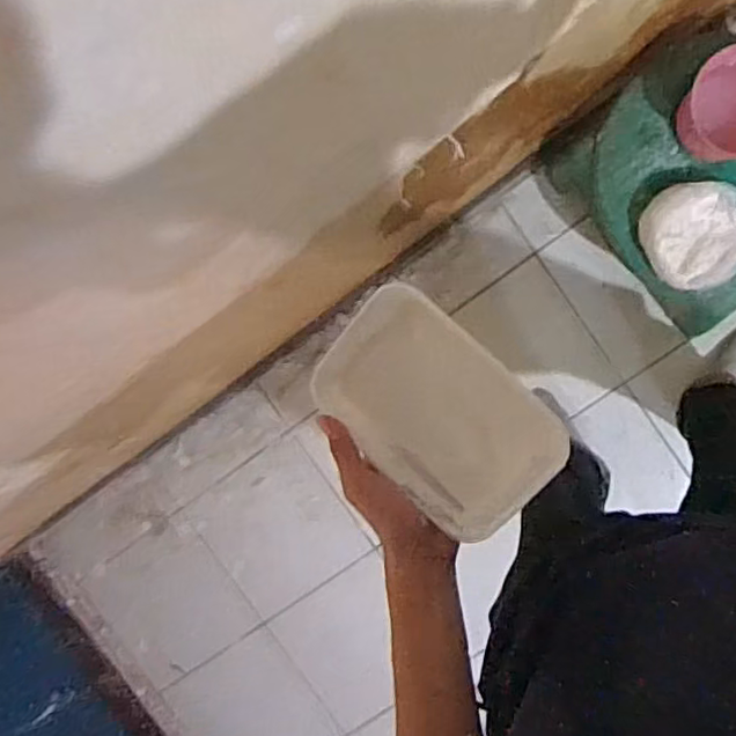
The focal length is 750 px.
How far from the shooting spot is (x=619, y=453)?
1.412 m

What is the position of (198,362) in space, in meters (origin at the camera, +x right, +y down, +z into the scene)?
(-0.333, -0.007, 1.531)

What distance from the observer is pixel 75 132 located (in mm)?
423

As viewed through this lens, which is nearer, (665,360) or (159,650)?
(665,360)

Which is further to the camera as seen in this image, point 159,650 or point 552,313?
point 159,650

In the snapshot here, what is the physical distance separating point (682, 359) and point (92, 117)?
1197 mm

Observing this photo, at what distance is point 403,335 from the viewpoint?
20.71 inches

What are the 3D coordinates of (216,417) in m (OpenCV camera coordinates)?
(-0.309, 0.105, 1.581)

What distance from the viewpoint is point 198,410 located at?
157.9 centimetres

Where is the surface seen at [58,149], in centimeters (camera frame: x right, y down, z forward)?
(-16.5, -11.6, 42.9)

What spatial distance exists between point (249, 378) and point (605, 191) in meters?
0.803

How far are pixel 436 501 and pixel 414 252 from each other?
0.954m

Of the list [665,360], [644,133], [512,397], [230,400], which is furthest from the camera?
[230,400]

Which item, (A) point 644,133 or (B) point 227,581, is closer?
(A) point 644,133

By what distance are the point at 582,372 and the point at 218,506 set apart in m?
0.826

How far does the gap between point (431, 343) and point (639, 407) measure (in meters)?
1.001

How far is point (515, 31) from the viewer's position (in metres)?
0.699

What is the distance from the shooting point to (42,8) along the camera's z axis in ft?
1.086

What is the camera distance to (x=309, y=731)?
168.7 centimetres

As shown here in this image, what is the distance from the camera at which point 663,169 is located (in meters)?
1.089

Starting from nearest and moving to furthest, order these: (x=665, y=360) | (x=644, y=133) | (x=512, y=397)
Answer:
(x=512, y=397)
(x=644, y=133)
(x=665, y=360)

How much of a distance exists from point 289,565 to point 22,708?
576mm

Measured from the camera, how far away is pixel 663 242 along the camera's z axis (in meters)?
1.068
